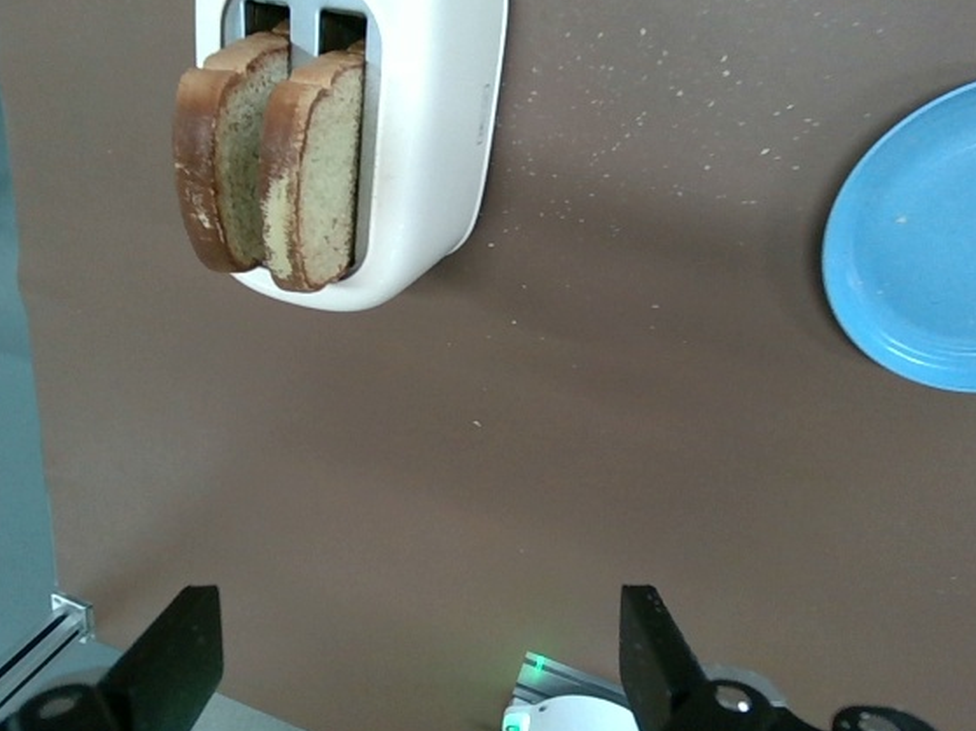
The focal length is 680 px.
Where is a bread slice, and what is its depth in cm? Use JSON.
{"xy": [221, 95], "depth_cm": 28.8}
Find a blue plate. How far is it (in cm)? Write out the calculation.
Location: (920, 256)
Opposite edges: (920, 109), (920, 382)
Span in pixels = 382 − 109 = 273 px
Physical span ≈ 17.5 cm
Distance = focal length × physical span / span in pixels = 680 × 17.5 / 273 = 43.6 cm
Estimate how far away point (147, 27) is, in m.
0.52
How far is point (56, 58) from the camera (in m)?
0.56
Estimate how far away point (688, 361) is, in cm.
51.1
